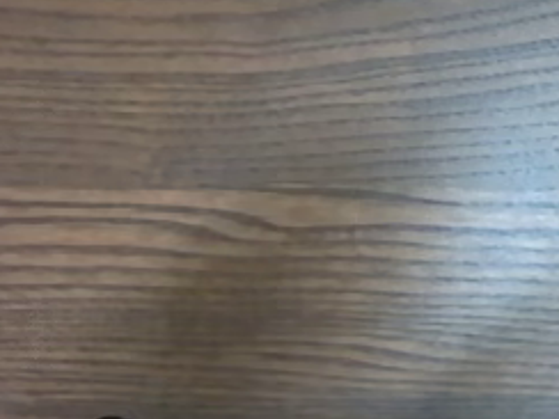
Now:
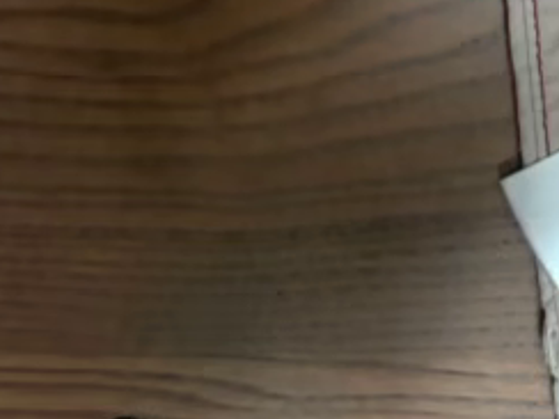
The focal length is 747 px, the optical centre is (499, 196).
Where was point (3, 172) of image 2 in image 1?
[78, 30]
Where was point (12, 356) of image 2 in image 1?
[57, 190]
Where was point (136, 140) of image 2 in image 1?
[181, 2]
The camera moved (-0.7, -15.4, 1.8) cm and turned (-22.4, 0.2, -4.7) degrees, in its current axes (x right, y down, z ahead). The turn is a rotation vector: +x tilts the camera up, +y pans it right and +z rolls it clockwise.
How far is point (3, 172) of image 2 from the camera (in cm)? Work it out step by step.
Same point in image 1: (78, 30)
Lens distortion: too large to triangulate
Depth ≈ 19.2 cm
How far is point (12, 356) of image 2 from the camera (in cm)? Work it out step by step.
Same point in image 1: (57, 190)
Lens distortion: too large to triangulate
Depth ≈ 21.0 cm
